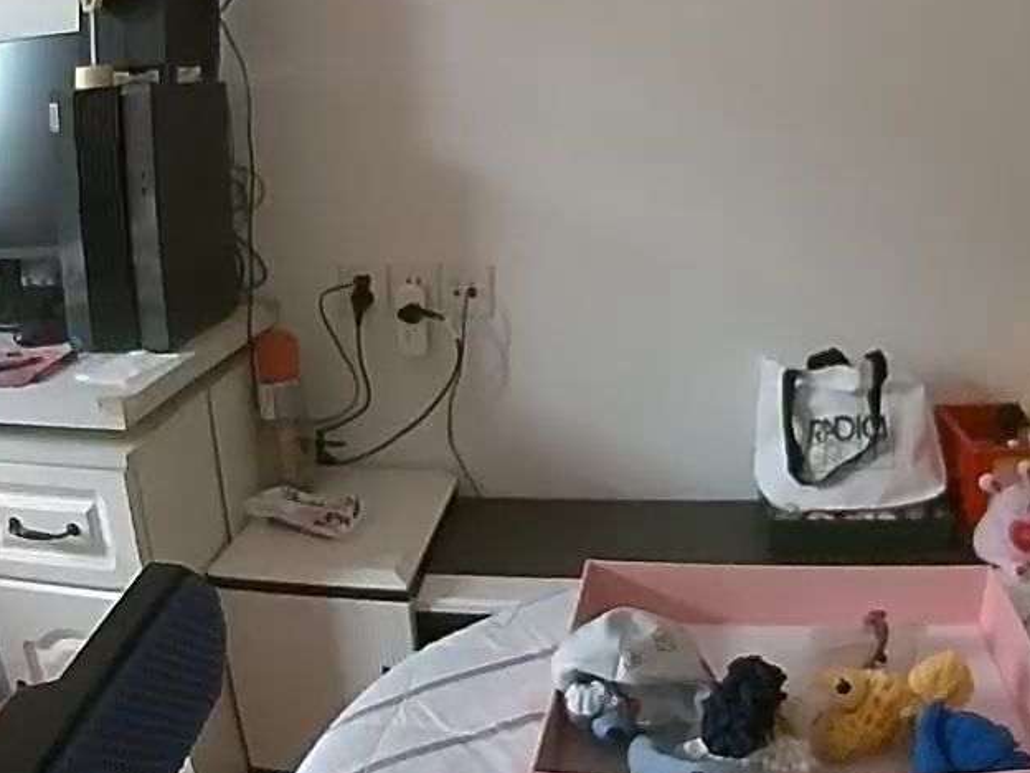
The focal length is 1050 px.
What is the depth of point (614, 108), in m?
1.665
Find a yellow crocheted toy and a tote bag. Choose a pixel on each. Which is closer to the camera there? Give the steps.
Yellow crocheted toy: at (869, 709), depth ≈ 61.7 cm
Tote bag: at (841, 433), depth ≈ 164.0 cm
Compare the depths: 61.7 < 164.0
Closer to the camera: yellow crocheted toy
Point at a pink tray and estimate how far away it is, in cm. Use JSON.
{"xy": [703, 597], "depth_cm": 73.5}
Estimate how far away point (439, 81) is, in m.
1.662
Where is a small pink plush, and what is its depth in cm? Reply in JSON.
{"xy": [1015, 537], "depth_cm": 149.8}
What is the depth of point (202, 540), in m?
1.448
